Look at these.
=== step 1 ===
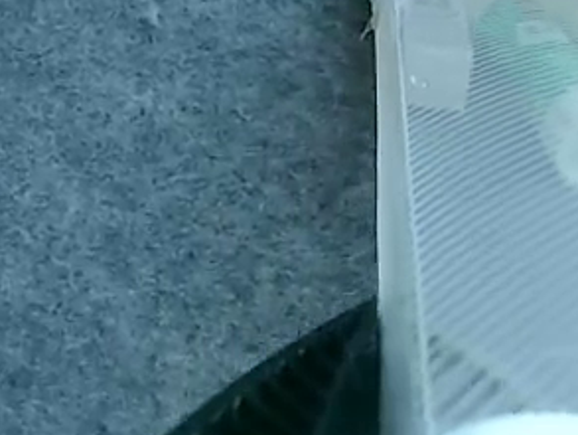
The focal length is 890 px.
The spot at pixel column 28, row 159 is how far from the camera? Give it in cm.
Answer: 26.6
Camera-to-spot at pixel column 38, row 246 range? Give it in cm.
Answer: 26.4
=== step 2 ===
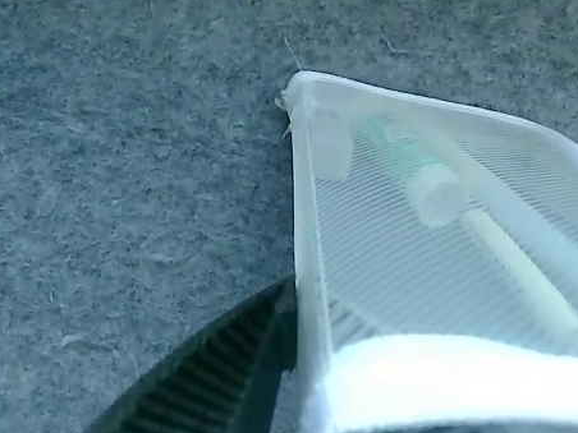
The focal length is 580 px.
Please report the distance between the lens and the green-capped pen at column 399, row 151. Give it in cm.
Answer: 24.5
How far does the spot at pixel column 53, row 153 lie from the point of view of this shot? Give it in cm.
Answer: 27.1
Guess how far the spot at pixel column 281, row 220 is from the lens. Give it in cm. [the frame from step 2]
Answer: 27.0
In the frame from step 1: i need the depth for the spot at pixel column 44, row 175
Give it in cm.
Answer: 26.5
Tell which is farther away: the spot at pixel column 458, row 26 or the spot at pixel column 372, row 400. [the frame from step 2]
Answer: spot at pixel column 458, row 26
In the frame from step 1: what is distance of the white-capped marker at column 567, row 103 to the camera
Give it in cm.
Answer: 23.5
